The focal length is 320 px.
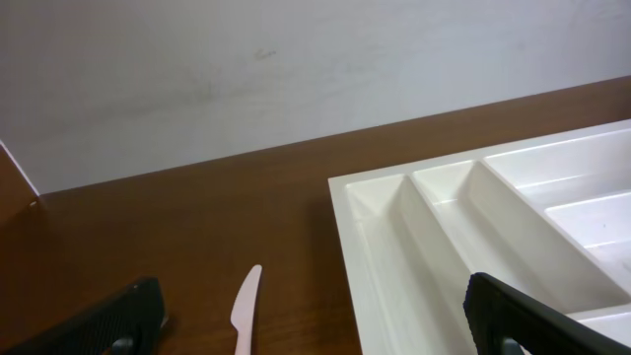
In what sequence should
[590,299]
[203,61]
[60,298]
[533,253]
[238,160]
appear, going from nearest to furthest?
[590,299] < [533,253] < [60,298] < [203,61] < [238,160]

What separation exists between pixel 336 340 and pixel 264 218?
20.5 centimetres

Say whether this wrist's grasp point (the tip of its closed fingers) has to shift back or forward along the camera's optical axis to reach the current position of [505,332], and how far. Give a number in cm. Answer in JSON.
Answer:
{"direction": "back", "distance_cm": 1.7}

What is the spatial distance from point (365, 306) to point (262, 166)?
0.376 meters

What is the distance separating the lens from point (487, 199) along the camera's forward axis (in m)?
0.351

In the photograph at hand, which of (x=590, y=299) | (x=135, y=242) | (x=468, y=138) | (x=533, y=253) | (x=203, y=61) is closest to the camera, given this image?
(x=590, y=299)

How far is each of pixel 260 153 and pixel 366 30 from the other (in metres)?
0.288

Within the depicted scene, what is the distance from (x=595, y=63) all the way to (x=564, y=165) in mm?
377

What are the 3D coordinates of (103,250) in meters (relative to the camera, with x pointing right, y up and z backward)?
(-0.292, -0.099, -0.433)

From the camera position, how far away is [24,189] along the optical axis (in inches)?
24.46

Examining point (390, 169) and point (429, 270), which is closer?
point (429, 270)

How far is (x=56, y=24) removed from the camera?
1.680 ft

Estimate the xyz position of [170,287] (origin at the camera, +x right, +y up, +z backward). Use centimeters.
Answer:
(-16.2, -12.0, -35.2)

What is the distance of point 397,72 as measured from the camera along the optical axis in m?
0.579

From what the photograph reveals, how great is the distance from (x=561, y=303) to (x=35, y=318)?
0.517 meters

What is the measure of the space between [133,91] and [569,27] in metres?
0.783

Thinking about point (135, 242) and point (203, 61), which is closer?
point (135, 242)

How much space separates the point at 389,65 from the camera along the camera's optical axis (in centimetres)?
57.2

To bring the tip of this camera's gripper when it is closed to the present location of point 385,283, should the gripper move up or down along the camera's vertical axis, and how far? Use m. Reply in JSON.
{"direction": "down", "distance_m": 0.066}

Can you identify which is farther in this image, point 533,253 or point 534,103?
point 534,103

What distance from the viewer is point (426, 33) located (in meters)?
0.551

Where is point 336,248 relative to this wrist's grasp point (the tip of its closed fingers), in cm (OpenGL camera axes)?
(2.3, -4.4, -26.0)

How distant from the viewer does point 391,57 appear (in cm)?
56.6

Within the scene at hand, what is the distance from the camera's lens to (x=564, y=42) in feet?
1.882

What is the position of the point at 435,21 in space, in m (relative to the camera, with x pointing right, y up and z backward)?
(0.203, 0.269, -0.543)

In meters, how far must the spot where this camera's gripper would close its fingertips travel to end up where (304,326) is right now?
0.208

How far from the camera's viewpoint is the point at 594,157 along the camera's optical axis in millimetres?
373
